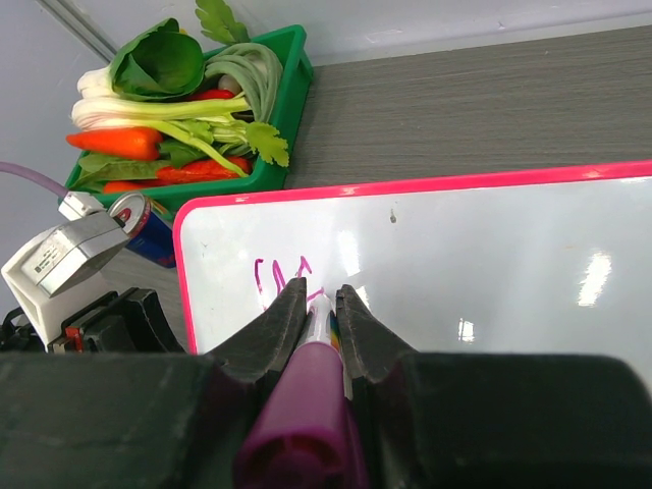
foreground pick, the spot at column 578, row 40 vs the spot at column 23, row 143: The spot at column 578, row 40
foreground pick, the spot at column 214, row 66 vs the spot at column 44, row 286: The spot at column 44, row 286
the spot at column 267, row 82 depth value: 17.9 inches
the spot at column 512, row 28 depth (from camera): 18.0 inches
